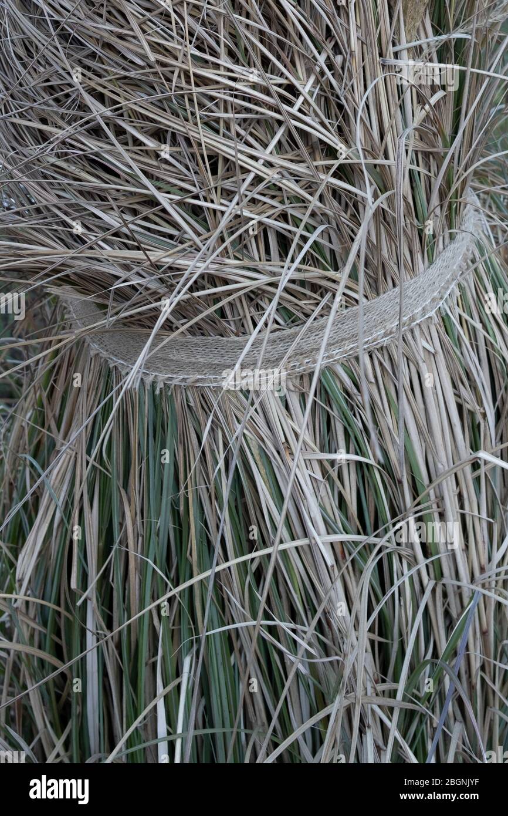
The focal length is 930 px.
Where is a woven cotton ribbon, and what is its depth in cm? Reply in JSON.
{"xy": [288, 340], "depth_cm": 104.4}
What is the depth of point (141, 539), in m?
1.09
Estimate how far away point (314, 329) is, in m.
1.04
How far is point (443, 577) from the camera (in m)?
1.06
